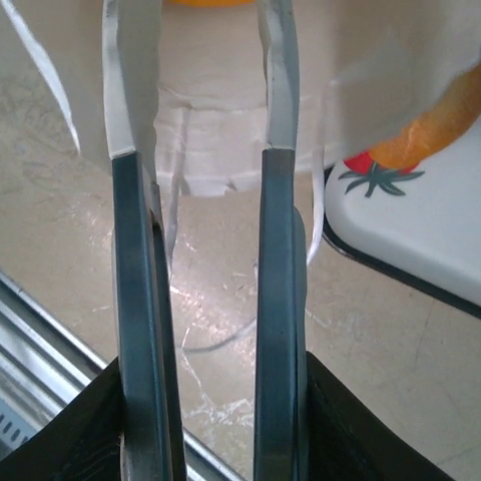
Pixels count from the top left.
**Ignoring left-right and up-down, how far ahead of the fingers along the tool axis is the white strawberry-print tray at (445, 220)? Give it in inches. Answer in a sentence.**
Projected onto the approach axis, the distance from the fingertips to the white strawberry-print tray at (445, 220) comes to 7.3in.

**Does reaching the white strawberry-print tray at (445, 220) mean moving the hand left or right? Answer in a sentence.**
From the hand's current position, the white strawberry-print tray at (445, 220) is to the right.

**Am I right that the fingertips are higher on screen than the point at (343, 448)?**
Yes.

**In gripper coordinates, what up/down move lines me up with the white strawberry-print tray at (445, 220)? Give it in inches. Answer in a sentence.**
The up/down offset of the white strawberry-print tray at (445, 220) from the tool axis, in the tool frame, is 1.8in down.

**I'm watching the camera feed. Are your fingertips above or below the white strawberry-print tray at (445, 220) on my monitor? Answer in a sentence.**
The fingertips appear below the white strawberry-print tray at (445, 220) in the 2D image.

